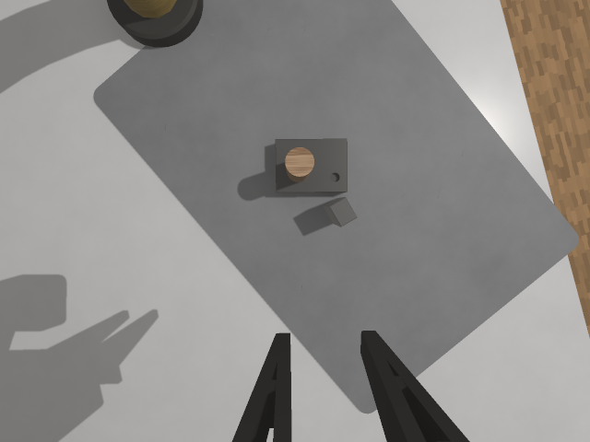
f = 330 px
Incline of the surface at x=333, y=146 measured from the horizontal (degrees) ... 0 deg
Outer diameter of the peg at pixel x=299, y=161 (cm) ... 2 cm
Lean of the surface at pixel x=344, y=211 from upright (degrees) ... 90 deg
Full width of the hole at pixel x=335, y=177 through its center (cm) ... 1 cm
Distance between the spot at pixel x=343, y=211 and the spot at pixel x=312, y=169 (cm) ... 5 cm
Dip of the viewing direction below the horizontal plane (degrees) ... 87 deg
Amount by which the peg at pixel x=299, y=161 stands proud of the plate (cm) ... 6 cm
